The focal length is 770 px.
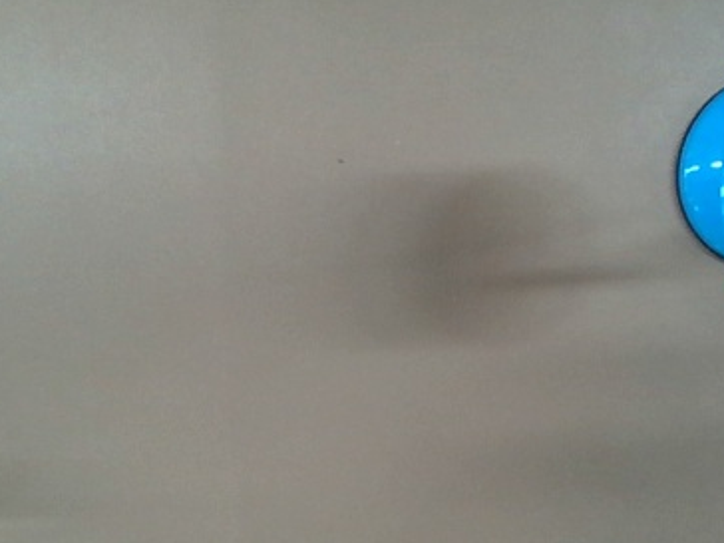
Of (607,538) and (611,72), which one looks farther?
(607,538)

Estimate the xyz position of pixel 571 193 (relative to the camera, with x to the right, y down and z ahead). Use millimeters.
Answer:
(150, -55, 558)

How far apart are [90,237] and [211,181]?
97mm

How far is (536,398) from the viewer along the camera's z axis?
1.879ft

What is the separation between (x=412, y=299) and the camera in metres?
0.56

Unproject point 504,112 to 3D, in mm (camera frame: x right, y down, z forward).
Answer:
(100, -112, 551)

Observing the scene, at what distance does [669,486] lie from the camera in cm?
58.3

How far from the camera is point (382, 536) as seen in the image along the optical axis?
0.58 m

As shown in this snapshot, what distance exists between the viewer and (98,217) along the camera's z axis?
1.802 ft

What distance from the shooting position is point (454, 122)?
1.807 ft

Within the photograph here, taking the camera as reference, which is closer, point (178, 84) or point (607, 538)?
point (178, 84)

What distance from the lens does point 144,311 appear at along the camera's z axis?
0.56 meters

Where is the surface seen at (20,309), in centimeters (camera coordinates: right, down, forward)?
(-24.9, 2.8, 55.4)

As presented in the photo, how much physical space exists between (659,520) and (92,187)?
1.611ft

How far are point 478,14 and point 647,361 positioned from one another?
278 mm

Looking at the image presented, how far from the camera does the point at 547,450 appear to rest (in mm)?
577

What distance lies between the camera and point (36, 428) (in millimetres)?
563

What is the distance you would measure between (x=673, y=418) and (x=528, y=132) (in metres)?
0.24

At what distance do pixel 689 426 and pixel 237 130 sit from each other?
399 mm

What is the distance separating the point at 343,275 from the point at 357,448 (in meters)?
0.13
